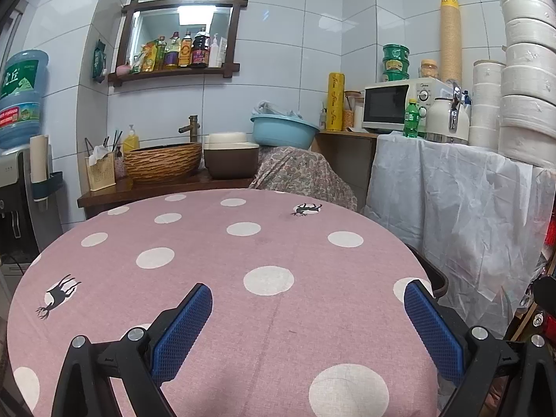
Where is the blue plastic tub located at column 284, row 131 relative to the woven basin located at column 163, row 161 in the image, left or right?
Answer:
right
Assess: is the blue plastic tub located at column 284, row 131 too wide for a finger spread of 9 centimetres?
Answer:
yes
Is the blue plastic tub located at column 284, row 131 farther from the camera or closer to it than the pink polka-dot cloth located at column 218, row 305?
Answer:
farther
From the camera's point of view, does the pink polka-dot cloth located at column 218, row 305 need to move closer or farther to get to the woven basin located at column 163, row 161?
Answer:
farther
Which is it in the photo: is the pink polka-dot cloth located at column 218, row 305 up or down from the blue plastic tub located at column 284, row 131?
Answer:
down
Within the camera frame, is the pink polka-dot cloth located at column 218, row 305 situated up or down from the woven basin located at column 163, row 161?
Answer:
down
